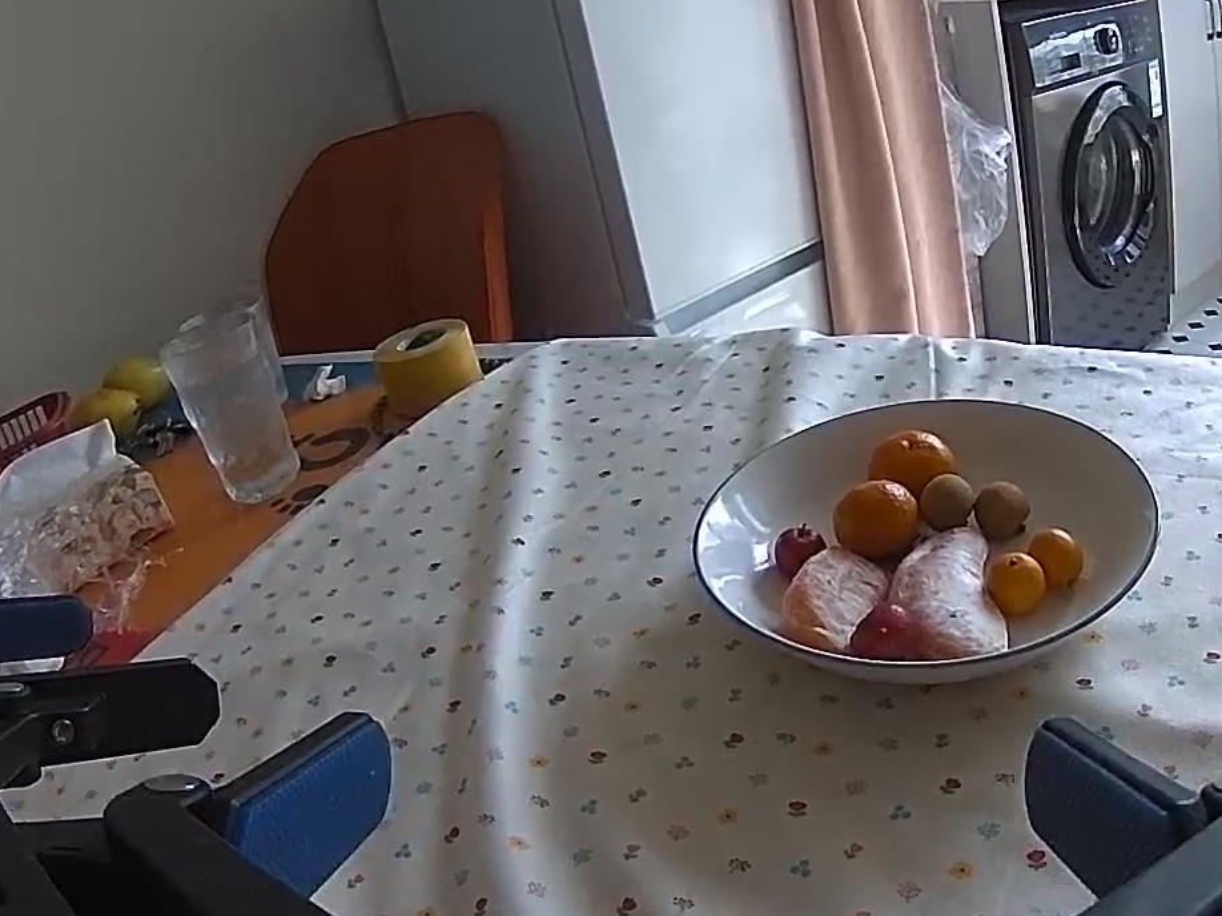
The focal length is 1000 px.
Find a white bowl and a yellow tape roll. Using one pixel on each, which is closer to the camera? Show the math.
White bowl: pixel (1084, 486), depth ≈ 43.6 cm
Yellow tape roll: pixel (433, 360), depth ≈ 72.2 cm
Depths: 43.6 < 72.2
Closer: white bowl
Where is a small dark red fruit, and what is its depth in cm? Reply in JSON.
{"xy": [795, 546], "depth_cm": 44.7}
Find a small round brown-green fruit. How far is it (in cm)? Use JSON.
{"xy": [943, 503], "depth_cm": 44.0}
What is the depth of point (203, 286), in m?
1.34
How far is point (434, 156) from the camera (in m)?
1.29
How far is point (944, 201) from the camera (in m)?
1.42
